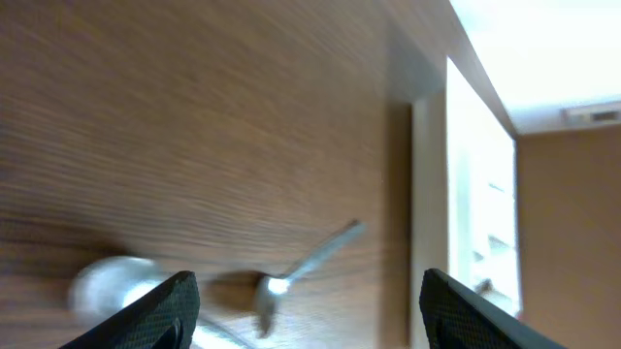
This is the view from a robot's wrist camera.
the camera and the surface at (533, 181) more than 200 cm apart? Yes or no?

no

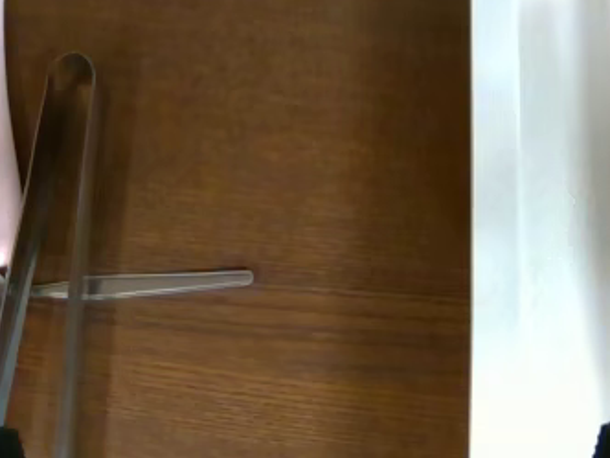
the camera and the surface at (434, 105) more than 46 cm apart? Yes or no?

no

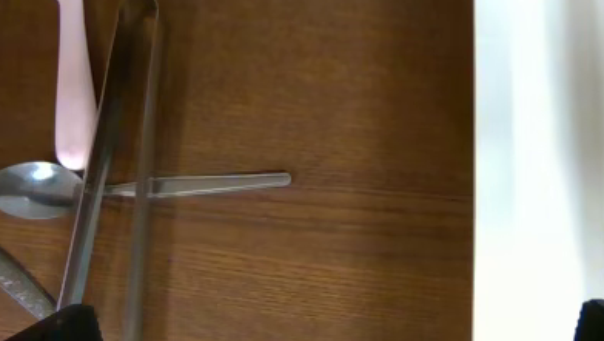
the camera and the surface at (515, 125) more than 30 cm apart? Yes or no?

no

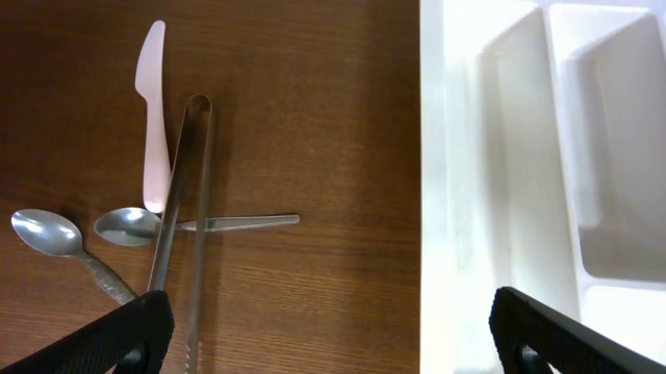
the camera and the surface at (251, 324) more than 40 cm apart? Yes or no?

no

